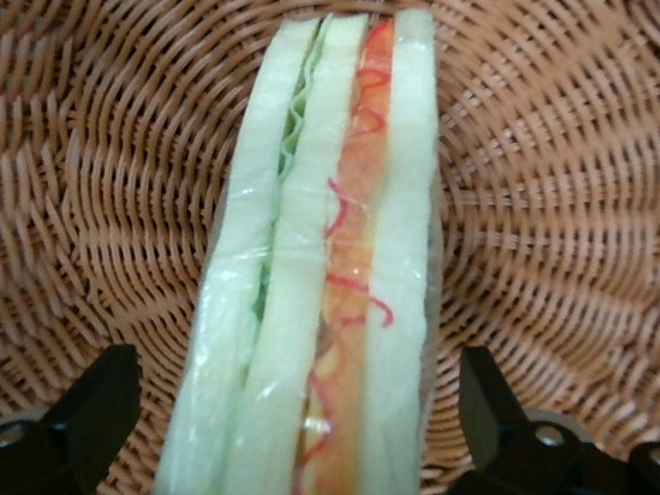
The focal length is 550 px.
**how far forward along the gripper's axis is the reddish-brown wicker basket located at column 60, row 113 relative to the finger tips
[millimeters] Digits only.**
45

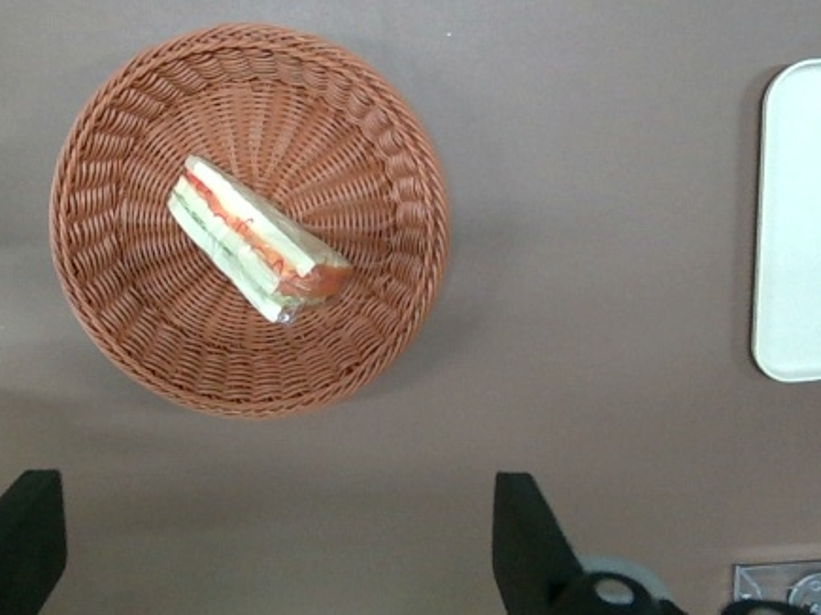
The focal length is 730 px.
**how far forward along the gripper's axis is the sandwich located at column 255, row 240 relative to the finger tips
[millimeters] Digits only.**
338

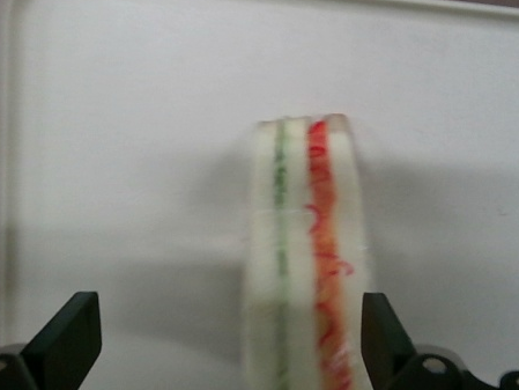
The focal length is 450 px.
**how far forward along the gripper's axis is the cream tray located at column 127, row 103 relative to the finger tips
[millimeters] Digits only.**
91

